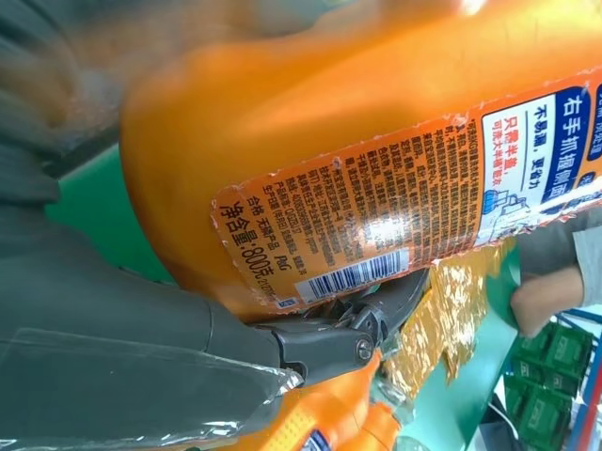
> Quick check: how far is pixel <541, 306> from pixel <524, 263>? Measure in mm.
98 millimetres.
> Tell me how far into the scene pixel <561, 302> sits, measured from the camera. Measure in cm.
73.5 centimetres.
